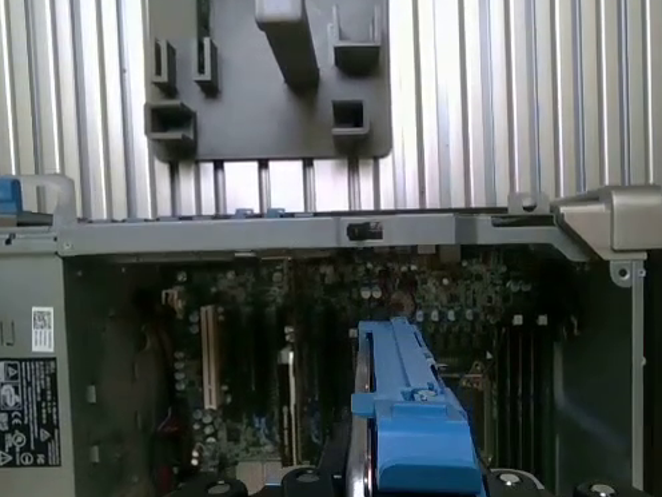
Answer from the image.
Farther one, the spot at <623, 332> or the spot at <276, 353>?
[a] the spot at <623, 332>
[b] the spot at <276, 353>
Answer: [b] the spot at <276, 353>
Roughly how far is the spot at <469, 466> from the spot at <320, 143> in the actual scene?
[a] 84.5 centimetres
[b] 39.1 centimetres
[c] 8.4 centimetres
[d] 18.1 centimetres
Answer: [b] 39.1 centimetres
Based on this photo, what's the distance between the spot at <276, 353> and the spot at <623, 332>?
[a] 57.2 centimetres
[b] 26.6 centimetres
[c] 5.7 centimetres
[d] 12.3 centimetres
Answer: [b] 26.6 centimetres
